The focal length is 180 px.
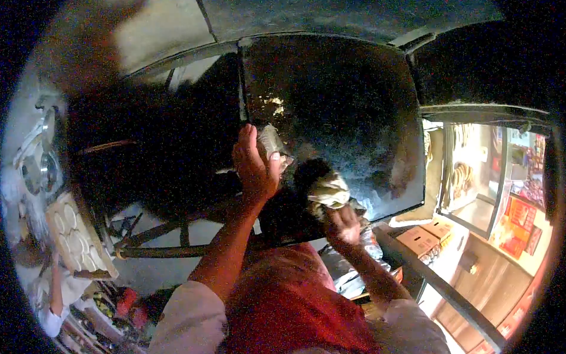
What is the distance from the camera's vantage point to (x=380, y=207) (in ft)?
1.732

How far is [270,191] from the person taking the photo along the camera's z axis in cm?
39.2

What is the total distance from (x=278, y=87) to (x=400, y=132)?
413mm

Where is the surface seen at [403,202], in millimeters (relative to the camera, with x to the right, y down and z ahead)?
(427, 87, 539)

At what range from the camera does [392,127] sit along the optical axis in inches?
19.46

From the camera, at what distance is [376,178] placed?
0.509m

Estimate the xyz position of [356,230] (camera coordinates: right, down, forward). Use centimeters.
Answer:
(19.2, 13.7, 43.3)

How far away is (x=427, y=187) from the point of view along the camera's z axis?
80.9 cm

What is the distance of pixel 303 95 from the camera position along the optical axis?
0.445m

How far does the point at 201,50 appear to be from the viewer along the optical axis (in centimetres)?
41.4

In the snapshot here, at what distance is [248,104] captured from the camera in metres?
0.441

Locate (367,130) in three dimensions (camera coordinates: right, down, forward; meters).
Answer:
(0.248, -0.136, 0.485)

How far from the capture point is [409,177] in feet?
1.731
